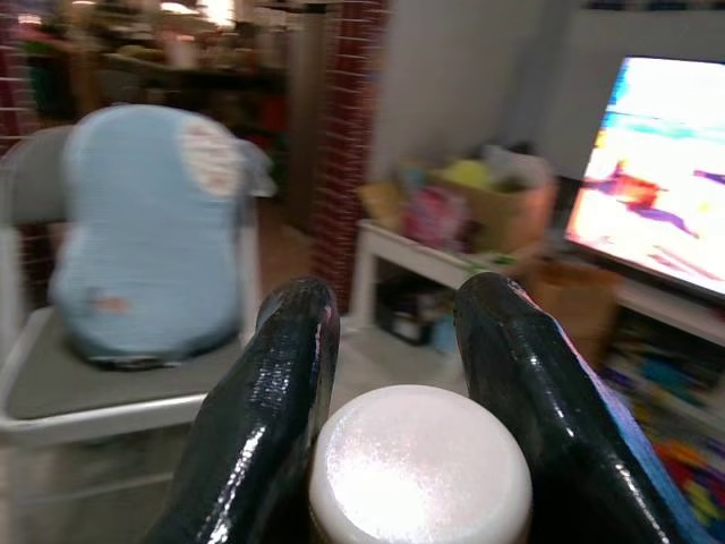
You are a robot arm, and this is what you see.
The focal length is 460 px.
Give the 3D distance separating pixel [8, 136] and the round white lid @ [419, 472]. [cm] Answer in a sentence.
The vector from pixel [8, 136] to the round white lid @ [419, 472] has a length of 108.5 centimetres.

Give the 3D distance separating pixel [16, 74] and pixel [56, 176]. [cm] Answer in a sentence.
The vector from pixel [16, 74] to pixel [56, 176] has a length of 20.6 centimetres.

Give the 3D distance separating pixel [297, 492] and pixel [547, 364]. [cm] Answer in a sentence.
The vector from pixel [297, 492] to pixel [547, 364] has a length of 3.9 centimetres.

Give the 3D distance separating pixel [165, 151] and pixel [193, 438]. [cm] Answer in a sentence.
The vector from pixel [165, 151] to pixel [193, 438] has a length of 88.3 centimetres.

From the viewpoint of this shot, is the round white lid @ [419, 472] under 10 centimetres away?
Yes.

